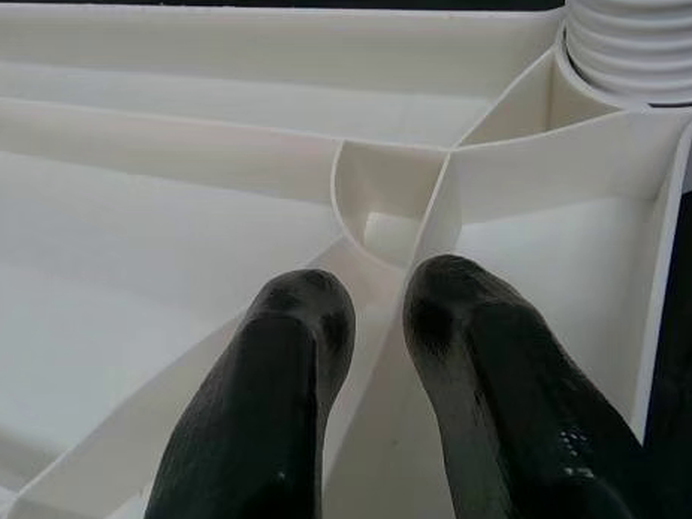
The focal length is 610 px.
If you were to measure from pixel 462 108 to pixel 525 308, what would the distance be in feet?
0.430

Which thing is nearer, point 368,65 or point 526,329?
point 526,329

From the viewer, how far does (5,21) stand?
0.812 ft

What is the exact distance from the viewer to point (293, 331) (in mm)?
74

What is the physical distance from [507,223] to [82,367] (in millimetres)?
132

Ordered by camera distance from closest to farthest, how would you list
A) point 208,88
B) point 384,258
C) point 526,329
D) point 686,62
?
point 526,329 → point 686,62 → point 384,258 → point 208,88

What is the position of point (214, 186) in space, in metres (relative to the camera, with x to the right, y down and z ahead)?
(-0.044, -0.024, 0.199)

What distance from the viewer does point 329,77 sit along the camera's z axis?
208mm

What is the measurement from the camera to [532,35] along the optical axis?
0.551 ft

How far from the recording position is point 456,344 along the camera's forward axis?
0.077 meters

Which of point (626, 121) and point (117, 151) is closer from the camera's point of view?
point (626, 121)

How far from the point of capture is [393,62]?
0.193m

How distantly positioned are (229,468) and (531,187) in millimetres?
123

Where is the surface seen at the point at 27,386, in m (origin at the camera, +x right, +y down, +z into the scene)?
(-0.100, 0.040, 0.187)

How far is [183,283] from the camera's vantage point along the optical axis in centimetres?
18.4

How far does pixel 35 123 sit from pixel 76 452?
0.133 metres

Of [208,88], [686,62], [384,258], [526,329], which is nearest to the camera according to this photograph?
[526,329]

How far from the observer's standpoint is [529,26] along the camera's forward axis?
0.166 m

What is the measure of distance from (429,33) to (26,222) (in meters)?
0.159

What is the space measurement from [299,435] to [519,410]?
0.075 feet

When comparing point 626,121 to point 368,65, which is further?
point 368,65

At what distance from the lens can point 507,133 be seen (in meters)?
0.164

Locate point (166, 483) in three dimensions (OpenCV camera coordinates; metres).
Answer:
(-0.018, 0.023, 0.062)
